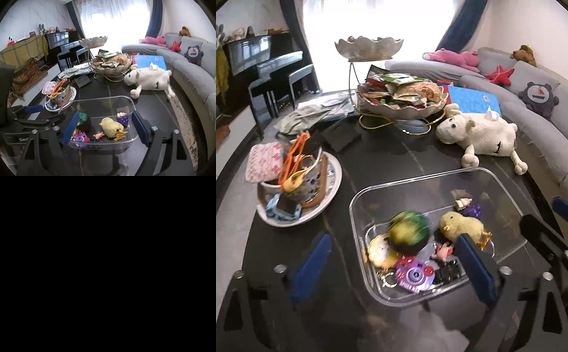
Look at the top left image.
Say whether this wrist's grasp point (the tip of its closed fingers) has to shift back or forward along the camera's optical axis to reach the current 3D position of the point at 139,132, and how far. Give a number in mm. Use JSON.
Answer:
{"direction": "back", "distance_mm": 43}

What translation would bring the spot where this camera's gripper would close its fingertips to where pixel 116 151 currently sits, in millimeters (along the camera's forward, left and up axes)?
(68, -31, -152)

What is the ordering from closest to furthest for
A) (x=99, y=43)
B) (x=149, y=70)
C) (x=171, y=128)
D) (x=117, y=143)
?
(x=117, y=143) → (x=171, y=128) → (x=149, y=70) → (x=99, y=43)

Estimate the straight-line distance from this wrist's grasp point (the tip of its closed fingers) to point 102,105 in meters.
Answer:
0.15

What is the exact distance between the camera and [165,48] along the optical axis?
1.40m

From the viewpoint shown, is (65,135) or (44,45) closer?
(65,135)

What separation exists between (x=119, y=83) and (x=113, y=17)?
8.102 ft

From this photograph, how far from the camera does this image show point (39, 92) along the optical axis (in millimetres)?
1048

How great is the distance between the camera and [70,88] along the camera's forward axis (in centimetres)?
41.6

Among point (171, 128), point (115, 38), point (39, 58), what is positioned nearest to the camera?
point (171, 128)

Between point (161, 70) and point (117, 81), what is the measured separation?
275 millimetres

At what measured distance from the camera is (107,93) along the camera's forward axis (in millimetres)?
432

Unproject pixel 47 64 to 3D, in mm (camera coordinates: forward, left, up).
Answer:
(1412, 1260, 498)

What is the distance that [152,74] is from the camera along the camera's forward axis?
36.6cm

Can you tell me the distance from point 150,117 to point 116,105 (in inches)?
5.70

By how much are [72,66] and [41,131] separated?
7.771 ft

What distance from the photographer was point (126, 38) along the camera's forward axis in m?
2.13

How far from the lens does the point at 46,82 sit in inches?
46.75

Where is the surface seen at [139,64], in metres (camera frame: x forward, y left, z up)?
(0.491, -0.216, 0.149)

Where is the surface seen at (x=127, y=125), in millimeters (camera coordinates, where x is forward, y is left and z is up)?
(266, -76, -132)

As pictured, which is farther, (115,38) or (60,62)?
(115,38)

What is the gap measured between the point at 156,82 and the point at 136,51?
148.9 centimetres

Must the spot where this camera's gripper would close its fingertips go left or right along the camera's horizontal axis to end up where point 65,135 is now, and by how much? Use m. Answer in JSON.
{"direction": "left", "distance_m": 0.044}

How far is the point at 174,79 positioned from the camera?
89.7 cm

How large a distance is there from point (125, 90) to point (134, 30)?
243.5 cm

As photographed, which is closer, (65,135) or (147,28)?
(65,135)

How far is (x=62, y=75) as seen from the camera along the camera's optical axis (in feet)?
1.57
